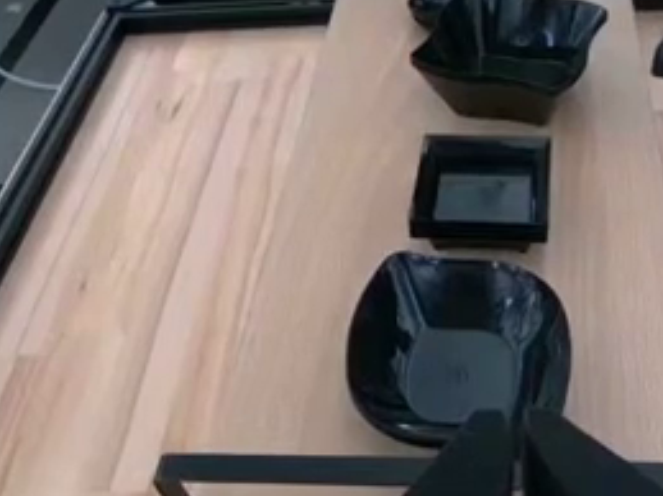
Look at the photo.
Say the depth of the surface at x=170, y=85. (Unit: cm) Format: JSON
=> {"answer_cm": 80.8}
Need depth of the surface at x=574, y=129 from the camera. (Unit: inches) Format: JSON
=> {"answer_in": 17.3}
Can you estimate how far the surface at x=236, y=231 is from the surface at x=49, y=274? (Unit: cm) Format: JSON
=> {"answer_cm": 13.8}
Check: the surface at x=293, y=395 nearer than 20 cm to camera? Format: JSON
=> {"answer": false}
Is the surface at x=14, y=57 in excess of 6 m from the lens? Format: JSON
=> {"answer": false}
